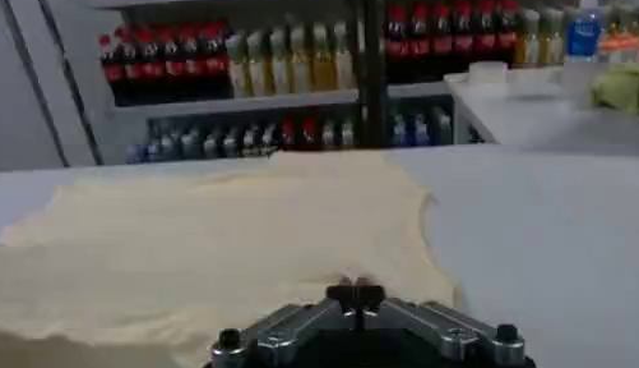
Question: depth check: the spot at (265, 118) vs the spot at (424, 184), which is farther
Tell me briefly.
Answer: It would be the spot at (265, 118).

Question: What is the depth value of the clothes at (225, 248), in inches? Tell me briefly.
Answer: The clothes at (225, 248) sits about 19.5 inches away.

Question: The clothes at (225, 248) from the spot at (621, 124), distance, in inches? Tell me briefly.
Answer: My estimate is 29.0 inches.

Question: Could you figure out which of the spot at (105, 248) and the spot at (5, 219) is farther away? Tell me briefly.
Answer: It's the spot at (5, 219).

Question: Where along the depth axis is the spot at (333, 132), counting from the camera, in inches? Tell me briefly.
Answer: Its depth is about 60.2 inches.

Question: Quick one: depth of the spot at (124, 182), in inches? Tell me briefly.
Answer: Estimated at 28.3 inches.

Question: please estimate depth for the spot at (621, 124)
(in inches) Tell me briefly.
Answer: I'd estimate 29.4 inches.

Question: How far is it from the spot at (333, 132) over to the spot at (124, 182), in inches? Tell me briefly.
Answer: My estimate is 35.8 inches.

